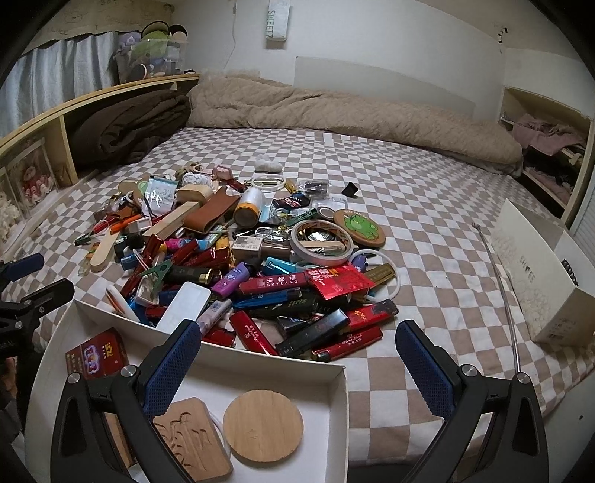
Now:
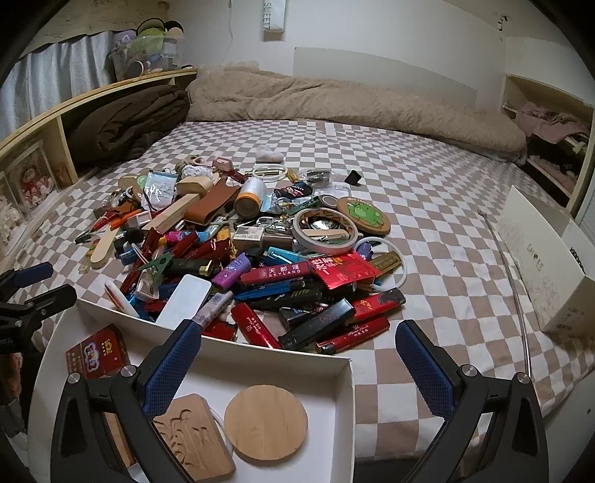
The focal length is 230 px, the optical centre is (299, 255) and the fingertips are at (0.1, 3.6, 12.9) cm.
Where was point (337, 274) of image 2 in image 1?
[332, 285]
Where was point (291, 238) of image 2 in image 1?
[288, 249]
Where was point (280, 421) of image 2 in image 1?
[277, 424]
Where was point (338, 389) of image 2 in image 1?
[332, 395]
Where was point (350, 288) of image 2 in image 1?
[345, 299]
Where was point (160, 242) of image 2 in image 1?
[161, 249]
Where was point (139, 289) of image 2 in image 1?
[140, 295]
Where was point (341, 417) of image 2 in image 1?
[336, 421]
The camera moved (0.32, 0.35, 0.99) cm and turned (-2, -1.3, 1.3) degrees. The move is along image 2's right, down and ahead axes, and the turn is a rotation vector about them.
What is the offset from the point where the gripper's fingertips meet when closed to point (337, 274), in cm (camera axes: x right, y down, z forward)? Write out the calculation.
In image 1: (332, 285)
Lens distortion: small
Corrected for the turn = (332, 285) rotated by (2, 1.3, -1.3) degrees = (338, 276)
Disparity in y = 276 - 274 = 2 px, too small to triangulate
Estimated depth: about 24.0 cm
Right of the camera = (x - centre x) * depth / focal length = (337 - 299) * 24.0 / 230 = 4.0 cm
Down from the camera = (y - centre y) * depth / focal length = (274 - 255) * 24.0 / 230 = 2.0 cm
Offset = (right, down, depth) - fingertips = (4.0, 2.0, 24.0) - (0.1, 3.6, 12.9) = (3.9, -1.6, 11.1) cm
Would the fingertips close on that exact spot? no
